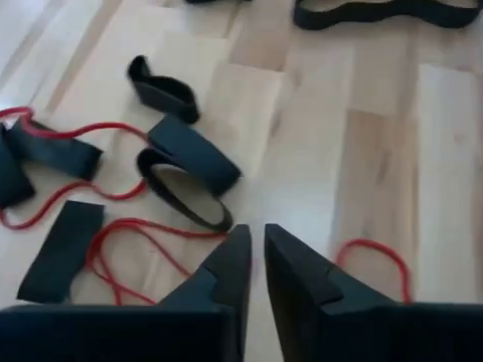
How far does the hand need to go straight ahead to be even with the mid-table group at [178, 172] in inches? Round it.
3
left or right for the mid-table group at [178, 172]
left
